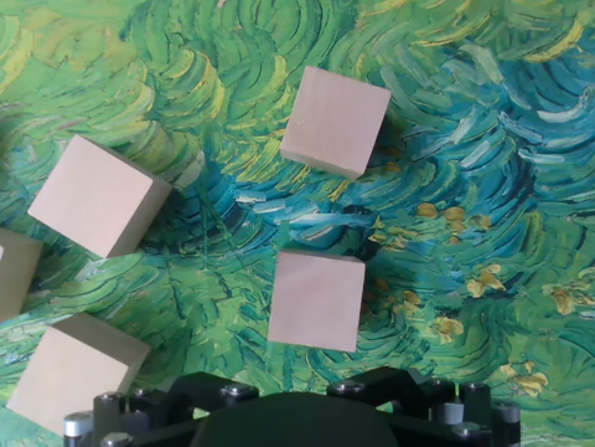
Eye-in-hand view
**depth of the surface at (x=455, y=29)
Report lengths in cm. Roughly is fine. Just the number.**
43

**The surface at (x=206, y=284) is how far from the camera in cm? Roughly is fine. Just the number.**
42

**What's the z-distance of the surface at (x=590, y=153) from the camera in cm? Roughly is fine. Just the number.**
43

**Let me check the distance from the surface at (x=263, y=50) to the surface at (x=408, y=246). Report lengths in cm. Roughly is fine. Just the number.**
18

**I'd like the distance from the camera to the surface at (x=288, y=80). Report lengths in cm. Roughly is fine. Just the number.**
42

